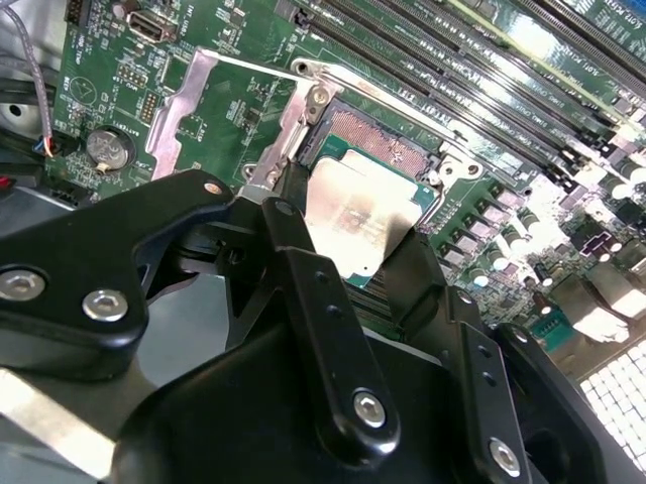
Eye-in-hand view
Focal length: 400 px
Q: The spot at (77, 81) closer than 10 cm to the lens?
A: no
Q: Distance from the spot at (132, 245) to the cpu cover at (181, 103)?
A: 7.3 cm
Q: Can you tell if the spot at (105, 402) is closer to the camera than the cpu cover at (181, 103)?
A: yes
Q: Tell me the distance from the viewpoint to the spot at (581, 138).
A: 17.8 cm
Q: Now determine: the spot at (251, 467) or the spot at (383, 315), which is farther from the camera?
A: the spot at (383, 315)
